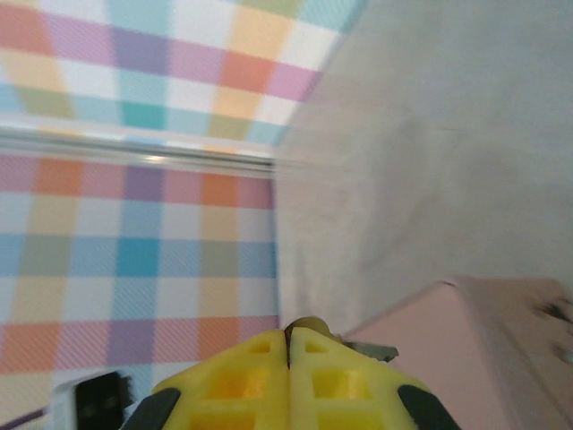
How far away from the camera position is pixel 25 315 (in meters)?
0.662

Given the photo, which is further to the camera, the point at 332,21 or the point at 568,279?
the point at 332,21

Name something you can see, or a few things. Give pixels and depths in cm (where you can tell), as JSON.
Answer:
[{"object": "tin", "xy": [488, 331], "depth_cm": 18.3}, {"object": "thin grey key", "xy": [367, 348]}]

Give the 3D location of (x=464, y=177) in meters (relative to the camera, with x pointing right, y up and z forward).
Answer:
(0.159, 0.033, 0.305)

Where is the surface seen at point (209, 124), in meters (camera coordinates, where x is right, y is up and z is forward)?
(-0.159, 0.200, 0.764)

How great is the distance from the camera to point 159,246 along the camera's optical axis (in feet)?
2.575

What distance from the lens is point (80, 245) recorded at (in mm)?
733

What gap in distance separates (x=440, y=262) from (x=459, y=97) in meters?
0.152

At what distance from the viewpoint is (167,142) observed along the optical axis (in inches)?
32.45

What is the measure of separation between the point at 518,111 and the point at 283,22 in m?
0.387

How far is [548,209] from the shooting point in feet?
0.774

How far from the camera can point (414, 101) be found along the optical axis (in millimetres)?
372

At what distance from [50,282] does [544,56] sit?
82.3cm

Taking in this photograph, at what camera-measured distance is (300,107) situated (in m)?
0.698

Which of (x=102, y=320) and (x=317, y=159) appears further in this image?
(x=102, y=320)

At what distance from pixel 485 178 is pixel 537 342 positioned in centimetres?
13.9

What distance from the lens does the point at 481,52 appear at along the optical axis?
29.5cm

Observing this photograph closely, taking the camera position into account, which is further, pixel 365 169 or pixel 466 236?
pixel 365 169
